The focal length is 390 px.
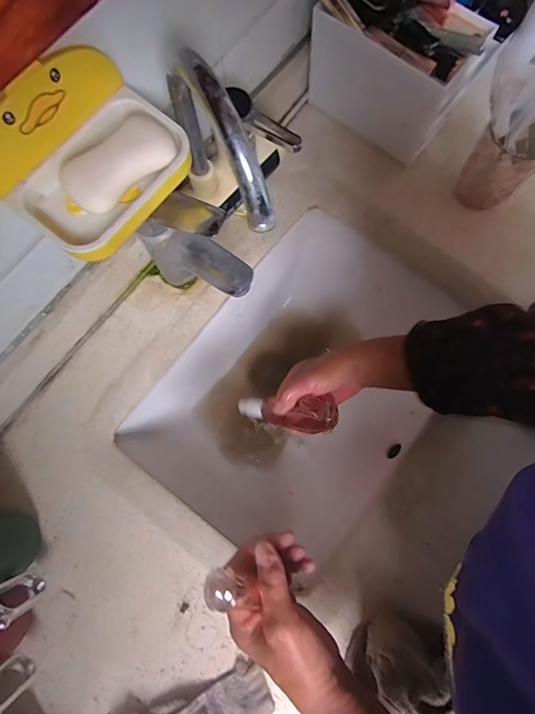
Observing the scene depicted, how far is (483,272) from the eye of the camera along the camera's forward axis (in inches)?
19.37

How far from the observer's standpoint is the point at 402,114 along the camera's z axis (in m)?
0.47

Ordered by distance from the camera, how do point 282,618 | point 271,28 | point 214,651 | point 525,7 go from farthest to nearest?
point 525,7 → point 271,28 → point 214,651 → point 282,618

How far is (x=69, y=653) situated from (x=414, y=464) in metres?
0.42

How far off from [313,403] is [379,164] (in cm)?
32.6

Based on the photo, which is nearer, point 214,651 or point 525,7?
point 214,651

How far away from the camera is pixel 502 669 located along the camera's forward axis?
0.21 metres

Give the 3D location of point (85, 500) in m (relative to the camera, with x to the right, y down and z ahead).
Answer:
(-0.203, 0.161, 0.437)

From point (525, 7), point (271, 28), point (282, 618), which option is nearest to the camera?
point (282, 618)

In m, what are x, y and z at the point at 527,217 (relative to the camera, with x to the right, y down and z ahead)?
(0.338, -0.181, 0.499)

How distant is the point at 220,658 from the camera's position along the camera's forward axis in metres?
0.40

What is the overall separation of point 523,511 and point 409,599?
0.23m

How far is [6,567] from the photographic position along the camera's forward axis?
0.39 metres

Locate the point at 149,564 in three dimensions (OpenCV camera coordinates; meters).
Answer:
(-0.128, 0.226, 0.422)

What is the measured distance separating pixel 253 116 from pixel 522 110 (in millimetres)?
298

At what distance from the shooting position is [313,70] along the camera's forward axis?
1.636 feet

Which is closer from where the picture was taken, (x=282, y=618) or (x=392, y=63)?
(x=282, y=618)

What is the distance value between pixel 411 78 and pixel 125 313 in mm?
420

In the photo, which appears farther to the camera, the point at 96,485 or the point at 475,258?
the point at 475,258

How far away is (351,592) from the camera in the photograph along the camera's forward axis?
16.16 inches

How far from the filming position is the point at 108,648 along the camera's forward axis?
40.2 cm

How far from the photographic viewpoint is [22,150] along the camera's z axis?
0.955ft

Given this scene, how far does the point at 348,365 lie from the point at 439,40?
0.36 metres
